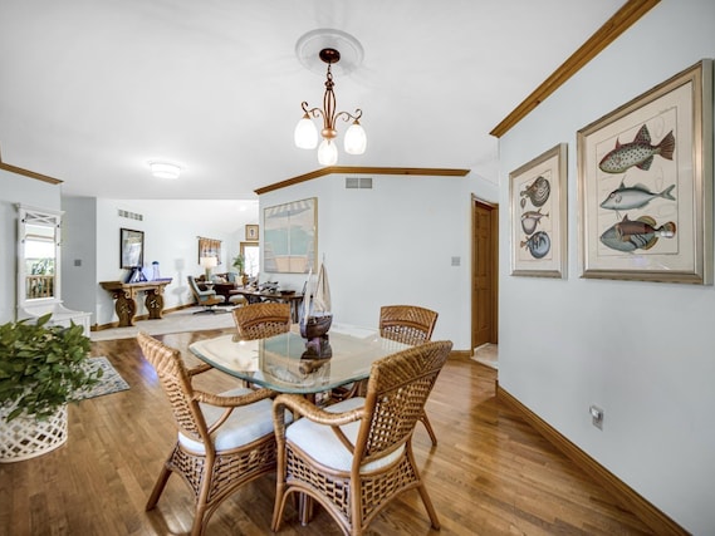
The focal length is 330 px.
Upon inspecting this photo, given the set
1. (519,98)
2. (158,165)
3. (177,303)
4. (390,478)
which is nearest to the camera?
(390,478)

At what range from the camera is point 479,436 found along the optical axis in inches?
90.0

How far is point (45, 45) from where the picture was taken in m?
1.85

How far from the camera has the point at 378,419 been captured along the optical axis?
125 centimetres

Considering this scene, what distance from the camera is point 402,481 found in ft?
4.73

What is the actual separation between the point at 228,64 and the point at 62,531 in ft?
8.41

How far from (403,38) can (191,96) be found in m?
1.60

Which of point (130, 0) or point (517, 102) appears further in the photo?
point (517, 102)

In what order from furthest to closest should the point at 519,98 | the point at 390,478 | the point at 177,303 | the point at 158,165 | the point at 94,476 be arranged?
the point at 177,303, the point at 158,165, the point at 519,98, the point at 94,476, the point at 390,478

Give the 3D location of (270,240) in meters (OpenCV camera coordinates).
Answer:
(-1.34, -0.43, 5.04)

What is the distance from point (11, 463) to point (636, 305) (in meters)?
3.63

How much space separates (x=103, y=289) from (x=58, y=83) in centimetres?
509

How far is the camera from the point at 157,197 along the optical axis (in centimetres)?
604

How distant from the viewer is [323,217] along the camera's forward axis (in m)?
4.27

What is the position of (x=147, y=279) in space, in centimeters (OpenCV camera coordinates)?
(-451, 24, 704)

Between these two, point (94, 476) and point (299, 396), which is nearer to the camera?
point (299, 396)

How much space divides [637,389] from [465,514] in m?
1.04

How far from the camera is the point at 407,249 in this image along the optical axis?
165 inches

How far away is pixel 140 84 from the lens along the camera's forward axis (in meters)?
2.24

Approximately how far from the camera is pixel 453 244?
4.19 m

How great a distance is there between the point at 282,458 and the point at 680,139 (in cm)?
221

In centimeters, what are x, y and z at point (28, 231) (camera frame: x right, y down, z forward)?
(-435, -48, 435)

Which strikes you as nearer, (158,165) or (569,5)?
(569,5)
